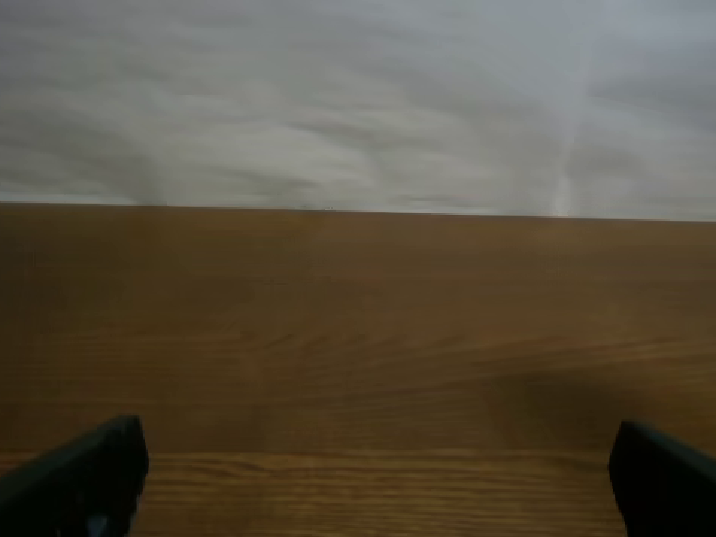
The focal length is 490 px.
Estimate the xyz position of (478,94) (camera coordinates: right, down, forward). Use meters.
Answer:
(0.144, -0.208, 0.573)

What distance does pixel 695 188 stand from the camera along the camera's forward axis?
2.066 ft

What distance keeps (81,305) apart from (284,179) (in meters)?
0.283

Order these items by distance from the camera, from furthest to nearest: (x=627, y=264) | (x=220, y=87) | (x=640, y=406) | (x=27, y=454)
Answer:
(x=220, y=87), (x=627, y=264), (x=640, y=406), (x=27, y=454)

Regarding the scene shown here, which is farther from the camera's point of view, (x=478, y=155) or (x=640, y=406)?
(x=478, y=155)

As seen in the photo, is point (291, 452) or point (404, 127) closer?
point (291, 452)

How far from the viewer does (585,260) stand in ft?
1.782

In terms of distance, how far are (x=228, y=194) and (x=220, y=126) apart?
8.9cm

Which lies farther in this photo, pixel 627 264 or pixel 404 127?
pixel 404 127

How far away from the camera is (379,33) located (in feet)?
1.776

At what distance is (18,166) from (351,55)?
1.439 ft

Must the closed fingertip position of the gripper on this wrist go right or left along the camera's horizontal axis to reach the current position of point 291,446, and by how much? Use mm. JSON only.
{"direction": "left", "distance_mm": 45}

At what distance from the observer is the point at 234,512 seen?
10.62 inches

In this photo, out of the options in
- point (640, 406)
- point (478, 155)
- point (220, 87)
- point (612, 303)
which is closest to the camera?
point (640, 406)

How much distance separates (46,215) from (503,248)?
0.561 metres

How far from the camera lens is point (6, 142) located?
0.601 meters

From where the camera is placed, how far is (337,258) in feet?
1.741

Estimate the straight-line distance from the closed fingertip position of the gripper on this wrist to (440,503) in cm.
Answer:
21.1

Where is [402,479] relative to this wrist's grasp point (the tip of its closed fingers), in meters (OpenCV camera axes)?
(0.023, 0.092, 0.194)

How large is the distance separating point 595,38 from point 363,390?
480 mm

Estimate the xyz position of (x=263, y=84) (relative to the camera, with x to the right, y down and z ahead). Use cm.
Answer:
(-11.0, -21.6, 56.9)

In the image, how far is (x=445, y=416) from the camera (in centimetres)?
33.5

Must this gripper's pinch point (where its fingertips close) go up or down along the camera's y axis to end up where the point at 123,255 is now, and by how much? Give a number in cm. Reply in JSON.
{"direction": "up", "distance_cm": 5.0}

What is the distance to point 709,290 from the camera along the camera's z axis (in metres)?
0.493

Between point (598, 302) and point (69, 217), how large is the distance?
0.618 m

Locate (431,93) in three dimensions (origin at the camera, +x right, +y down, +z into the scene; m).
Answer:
(0.088, -0.209, 0.573)

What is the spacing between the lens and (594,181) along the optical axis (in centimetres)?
62.6
